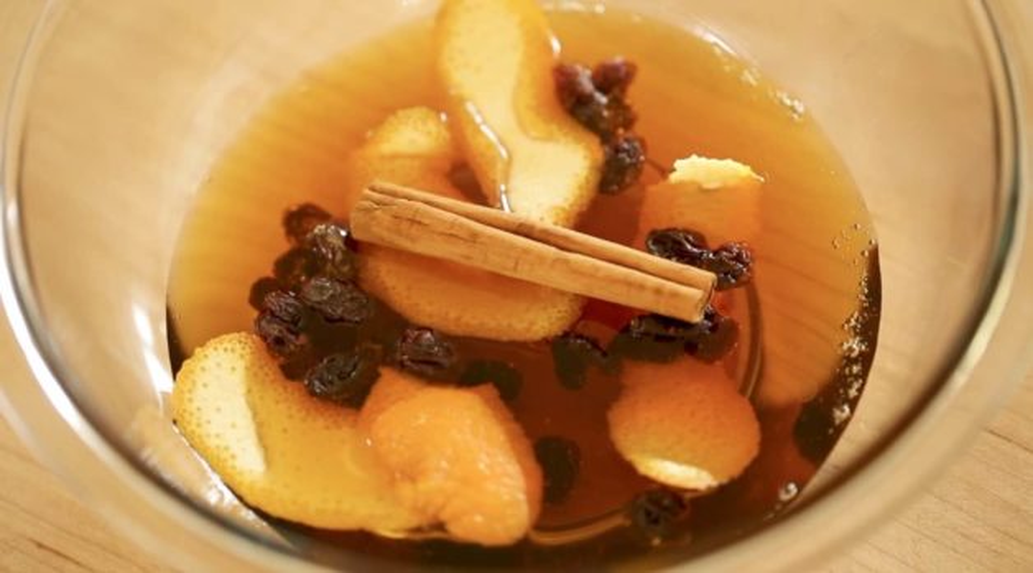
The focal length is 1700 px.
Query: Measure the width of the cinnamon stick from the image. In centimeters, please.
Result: 1.2 cm.
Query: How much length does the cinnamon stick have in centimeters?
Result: 7.3 cm.
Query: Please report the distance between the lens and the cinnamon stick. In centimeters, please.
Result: 34.0 cm.
